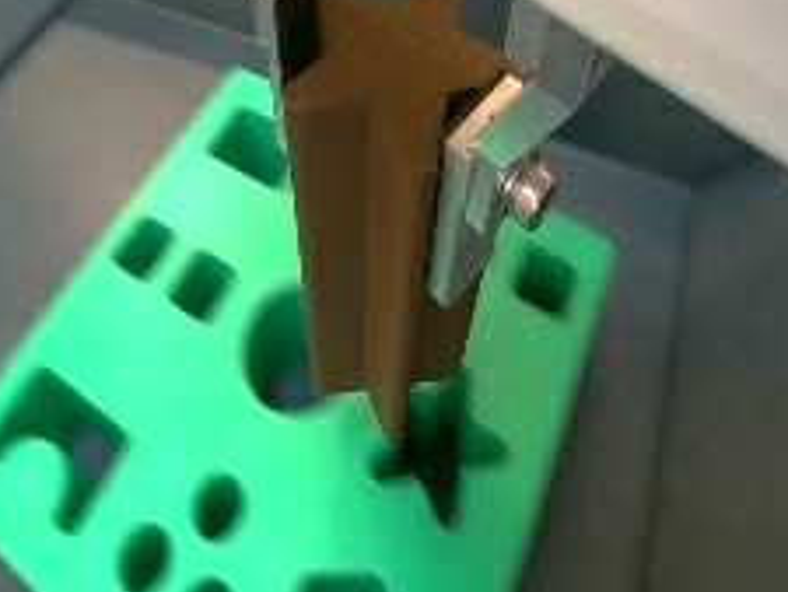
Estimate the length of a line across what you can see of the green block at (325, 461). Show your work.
Actual size ≈ 23.6 cm
Opposite edges: (35, 329), (522, 552)
Size in the image = sqrt((522 - 35)^2 + (552 - 329)^2) = 536 px
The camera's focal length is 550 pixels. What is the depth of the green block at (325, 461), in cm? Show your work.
Depth = focal length * actual size / size in the image = 550 * 23.6 / 536 = 24.2 cm
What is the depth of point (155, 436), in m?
0.238
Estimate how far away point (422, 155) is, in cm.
11.4
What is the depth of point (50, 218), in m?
0.372
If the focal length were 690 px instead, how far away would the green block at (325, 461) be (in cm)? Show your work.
Depth = focal length * actual size / size in the image = 690 * 23.6 / 536 = 30.4 cm
